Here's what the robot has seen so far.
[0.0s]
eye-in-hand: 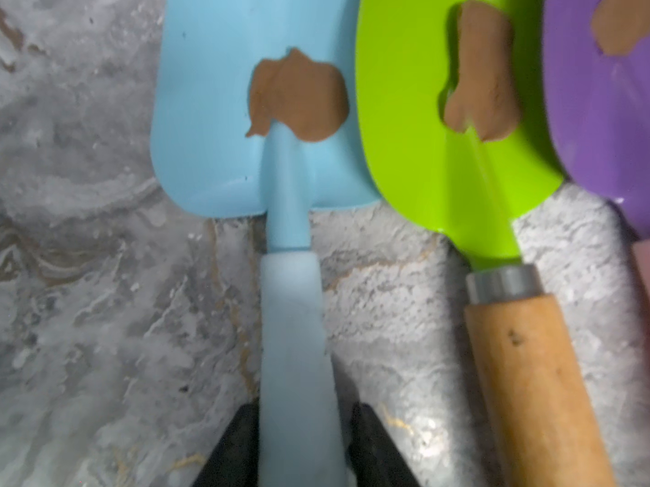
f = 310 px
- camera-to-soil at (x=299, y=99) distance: 4 inches
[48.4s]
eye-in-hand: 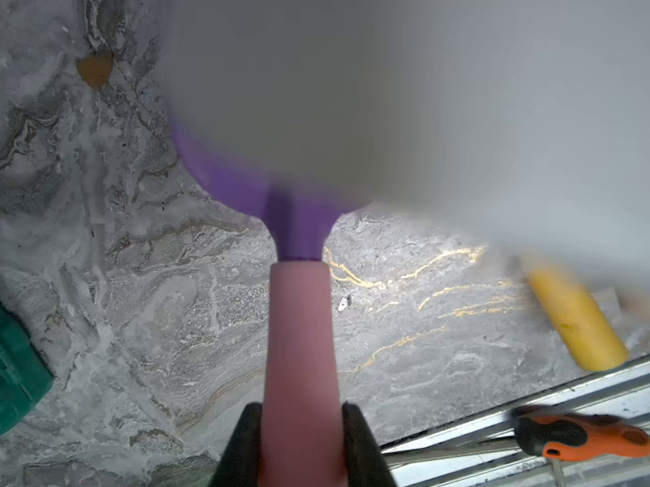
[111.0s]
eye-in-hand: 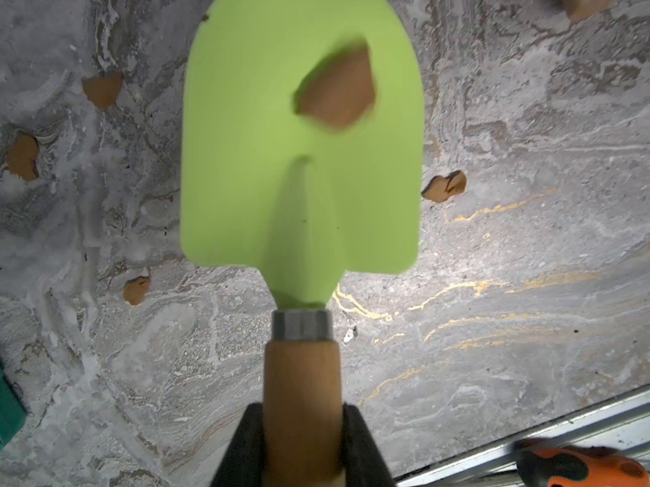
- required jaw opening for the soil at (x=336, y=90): 1 inch
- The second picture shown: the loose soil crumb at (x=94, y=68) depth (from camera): 8 inches
